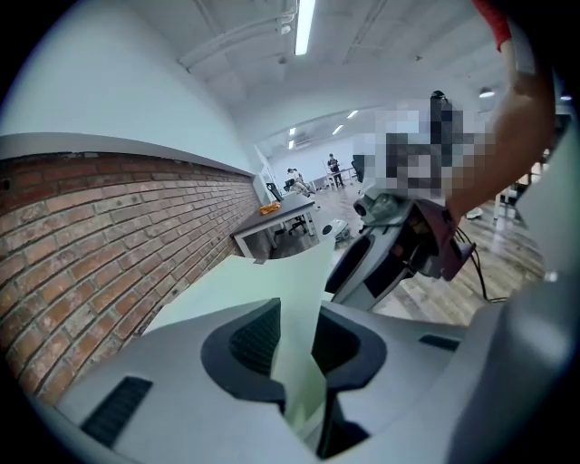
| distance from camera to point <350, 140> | 4.68 m. |
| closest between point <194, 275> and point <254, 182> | Point <194, 275>. |
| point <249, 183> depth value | 2.63 m. |
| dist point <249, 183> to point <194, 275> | 2.34 m. |
